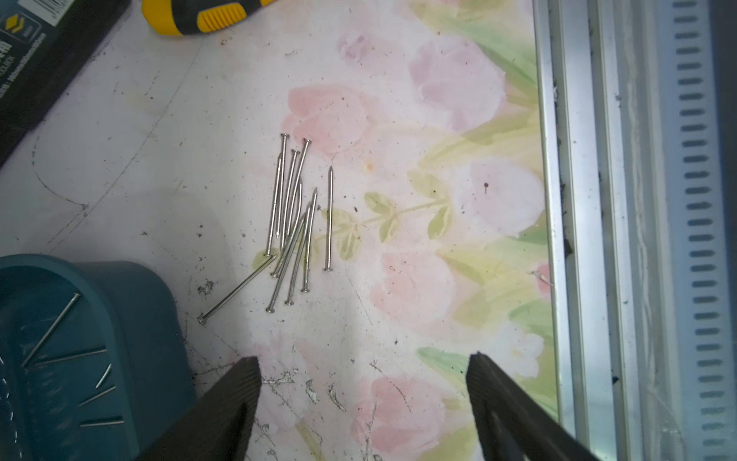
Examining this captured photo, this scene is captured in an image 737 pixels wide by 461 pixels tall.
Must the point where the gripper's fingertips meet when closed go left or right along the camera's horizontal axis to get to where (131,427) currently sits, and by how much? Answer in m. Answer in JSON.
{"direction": "left", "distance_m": 0.119}

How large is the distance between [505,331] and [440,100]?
0.575ft

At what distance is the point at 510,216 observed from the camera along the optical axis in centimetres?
20.1

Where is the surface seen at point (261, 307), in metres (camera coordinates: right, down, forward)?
(-0.078, 0.060, 0.200)

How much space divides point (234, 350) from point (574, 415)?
26.6 cm

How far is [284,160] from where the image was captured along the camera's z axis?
0.199 meters

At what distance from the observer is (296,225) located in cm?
20.0

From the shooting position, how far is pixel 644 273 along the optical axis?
19.6 centimetres

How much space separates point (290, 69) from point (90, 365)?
10.32 inches

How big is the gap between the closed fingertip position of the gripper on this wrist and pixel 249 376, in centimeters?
4.0

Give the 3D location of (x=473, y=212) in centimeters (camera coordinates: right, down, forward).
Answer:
(8.5, -0.9, 20.1)

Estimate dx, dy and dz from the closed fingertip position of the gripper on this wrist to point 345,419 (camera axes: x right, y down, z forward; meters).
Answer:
(-0.014, 0.090, 0.104)

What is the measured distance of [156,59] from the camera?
203mm

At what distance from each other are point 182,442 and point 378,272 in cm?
15.0

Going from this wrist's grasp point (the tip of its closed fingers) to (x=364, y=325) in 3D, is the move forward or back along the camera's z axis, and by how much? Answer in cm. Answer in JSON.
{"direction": "forward", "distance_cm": 10.5}

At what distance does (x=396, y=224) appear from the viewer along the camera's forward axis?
201 millimetres

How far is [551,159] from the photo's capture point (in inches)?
7.89

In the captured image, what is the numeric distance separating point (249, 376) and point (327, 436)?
0.500ft

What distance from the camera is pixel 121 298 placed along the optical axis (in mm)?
149

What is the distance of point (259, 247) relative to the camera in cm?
20.1

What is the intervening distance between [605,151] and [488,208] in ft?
0.321

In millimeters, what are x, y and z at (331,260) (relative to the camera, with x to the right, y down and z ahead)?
(-25, 26, 201)
